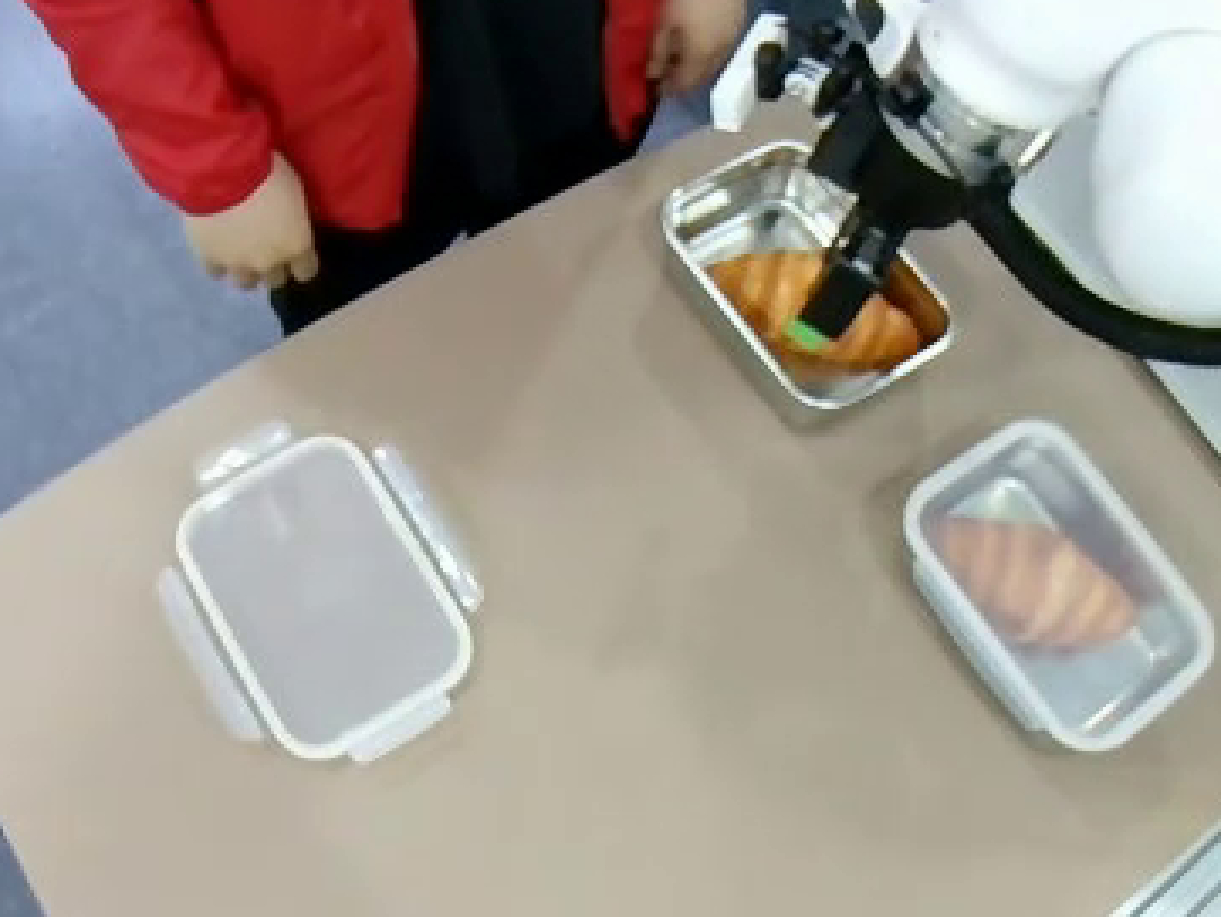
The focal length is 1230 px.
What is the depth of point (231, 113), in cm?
62.9
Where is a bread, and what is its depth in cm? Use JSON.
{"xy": [1033, 583], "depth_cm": 72.0}
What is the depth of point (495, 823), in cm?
68.4
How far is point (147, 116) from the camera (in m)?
0.604
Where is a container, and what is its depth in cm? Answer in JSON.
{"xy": [1026, 475], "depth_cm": 75.6}
